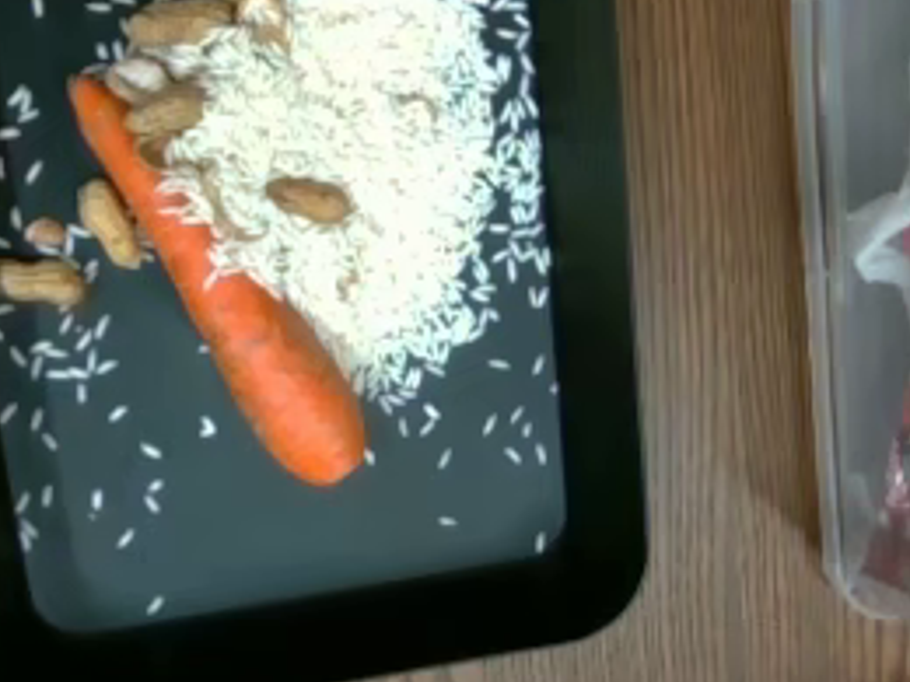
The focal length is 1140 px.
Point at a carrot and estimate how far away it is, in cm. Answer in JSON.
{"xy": [292, 393], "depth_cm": 31.1}
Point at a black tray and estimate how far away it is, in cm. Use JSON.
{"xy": [285, 585], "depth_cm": 34.5}
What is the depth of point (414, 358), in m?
0.34
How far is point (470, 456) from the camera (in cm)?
34.6
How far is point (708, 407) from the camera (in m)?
0.36
